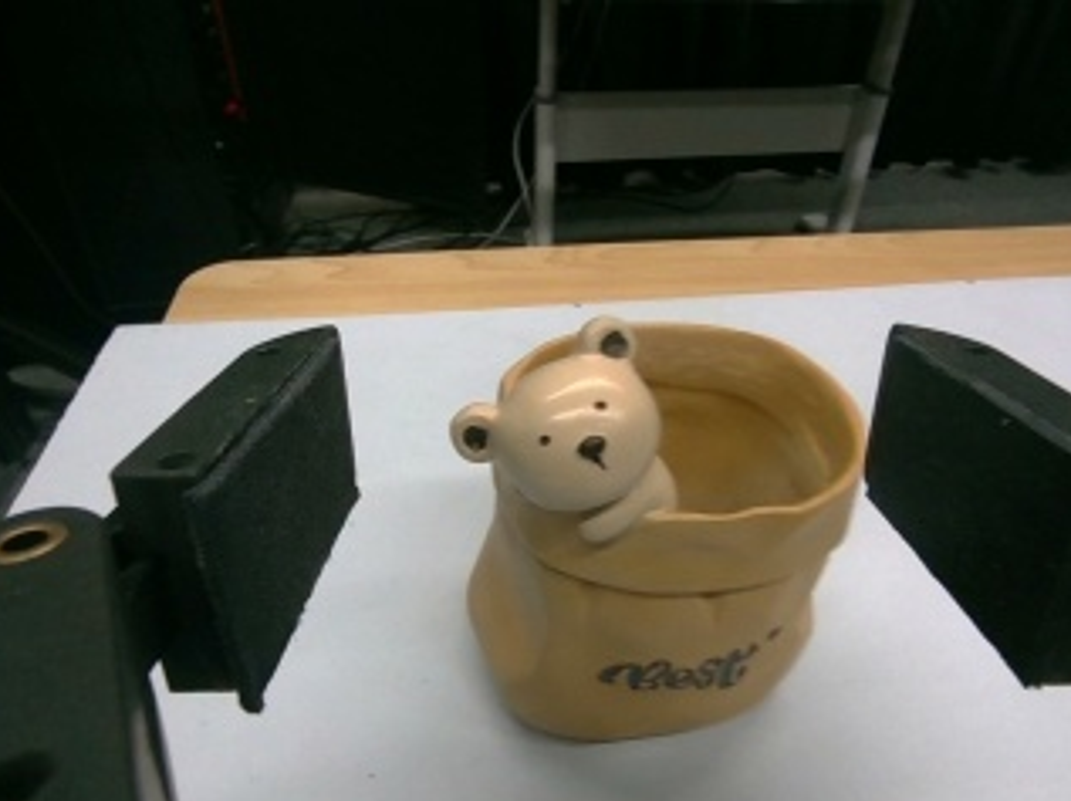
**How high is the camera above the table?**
around 17.6 cm

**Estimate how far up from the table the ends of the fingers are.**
around 10.6 cm

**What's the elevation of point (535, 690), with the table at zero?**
around 1.9 cm

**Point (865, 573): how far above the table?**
around 0.0 cm

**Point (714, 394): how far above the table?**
around 6.2 cm

